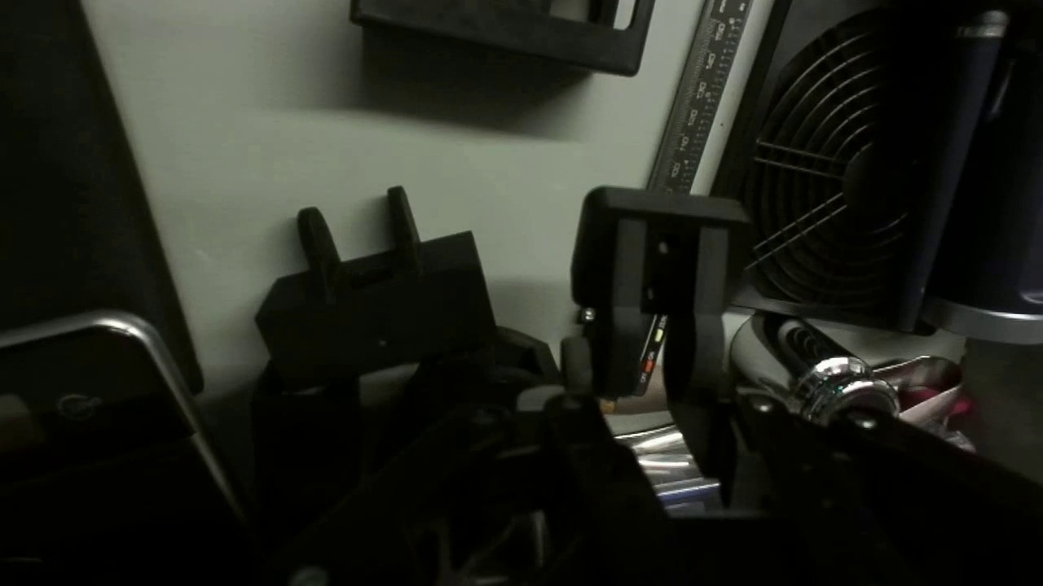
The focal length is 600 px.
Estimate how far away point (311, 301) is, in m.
0.196
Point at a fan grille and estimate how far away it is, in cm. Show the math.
Position in the image: (827, 253)
Endpoints: (811, 44), (832, 306)
Apparent size = √((832 − 811)² + (306 − 44)²) = 263 px
True size ≈ 10.7 cm
Distance = focal length × true size / apparent size = 600 × 10.7 / 263 = 24.4 cm
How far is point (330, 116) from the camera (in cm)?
20.3
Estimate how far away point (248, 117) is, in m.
0.198
